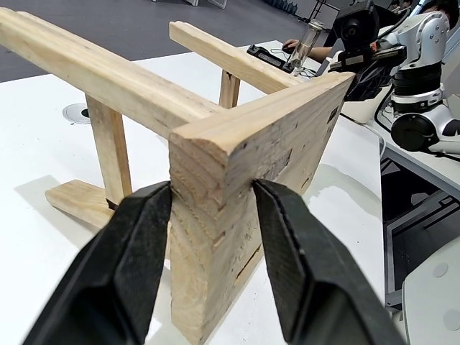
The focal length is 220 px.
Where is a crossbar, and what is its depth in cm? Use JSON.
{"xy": [111, 154], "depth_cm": 16.9}
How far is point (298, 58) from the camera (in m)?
0.86
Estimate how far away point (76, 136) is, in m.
0.31
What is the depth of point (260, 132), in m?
0.08
